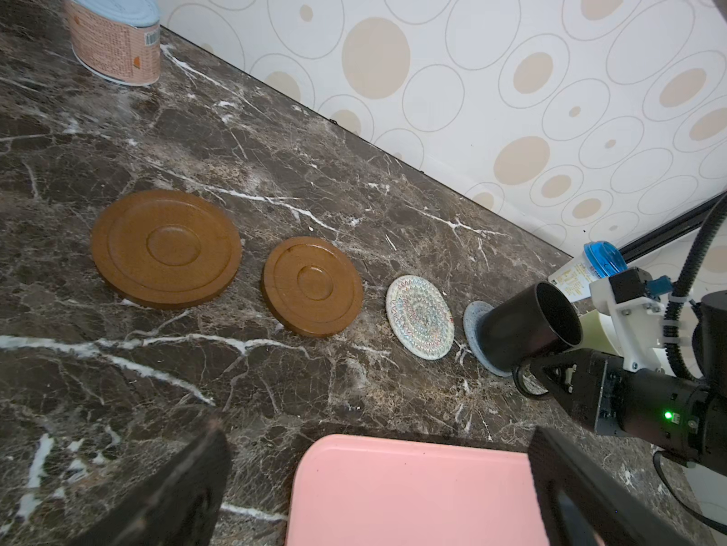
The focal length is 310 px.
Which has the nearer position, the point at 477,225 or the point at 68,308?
the point at 68,308

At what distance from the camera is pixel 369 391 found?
0.308 meters

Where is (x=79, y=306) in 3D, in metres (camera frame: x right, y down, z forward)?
(-0.205, 0.023, 0.232)

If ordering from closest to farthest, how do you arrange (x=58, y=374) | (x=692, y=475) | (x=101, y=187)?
(x=58, y=374) → (x=101, y=187) → (x=692, y=475)

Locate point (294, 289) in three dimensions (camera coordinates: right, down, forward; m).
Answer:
(-0.069, 0.016, 0.313)

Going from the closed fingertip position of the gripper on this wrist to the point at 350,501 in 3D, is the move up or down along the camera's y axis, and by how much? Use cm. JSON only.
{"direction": "down", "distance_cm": 12.5}

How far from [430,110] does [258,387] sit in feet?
1.598

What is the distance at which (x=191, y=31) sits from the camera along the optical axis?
17.61 inches

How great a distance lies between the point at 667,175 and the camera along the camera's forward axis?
600 millimetres

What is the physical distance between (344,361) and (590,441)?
409 mm

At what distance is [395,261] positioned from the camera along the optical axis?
418mm

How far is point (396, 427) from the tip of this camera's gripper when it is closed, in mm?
231

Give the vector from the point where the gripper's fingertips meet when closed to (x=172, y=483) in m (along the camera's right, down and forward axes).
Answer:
(-0.049, -0.005, -0.022)

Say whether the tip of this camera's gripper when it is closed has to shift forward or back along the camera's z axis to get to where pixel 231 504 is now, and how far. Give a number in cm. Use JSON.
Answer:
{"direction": "forward", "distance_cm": 12.3}

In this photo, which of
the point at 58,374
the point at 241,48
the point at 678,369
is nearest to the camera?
the point at 58,374

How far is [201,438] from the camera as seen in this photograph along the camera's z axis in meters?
0.089

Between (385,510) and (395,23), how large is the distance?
55.1 cm

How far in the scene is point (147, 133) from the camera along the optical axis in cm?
32.7

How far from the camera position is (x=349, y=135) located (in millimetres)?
509

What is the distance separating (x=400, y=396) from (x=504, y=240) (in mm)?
422

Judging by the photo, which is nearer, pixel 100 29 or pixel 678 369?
pixel 678 369

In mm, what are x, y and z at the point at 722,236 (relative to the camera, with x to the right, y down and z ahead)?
(778, -75, 618)

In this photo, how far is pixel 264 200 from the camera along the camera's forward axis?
1.176 feet

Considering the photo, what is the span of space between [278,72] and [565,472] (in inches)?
22.24

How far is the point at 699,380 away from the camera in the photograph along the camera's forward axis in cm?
22.9

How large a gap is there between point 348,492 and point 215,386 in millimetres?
135
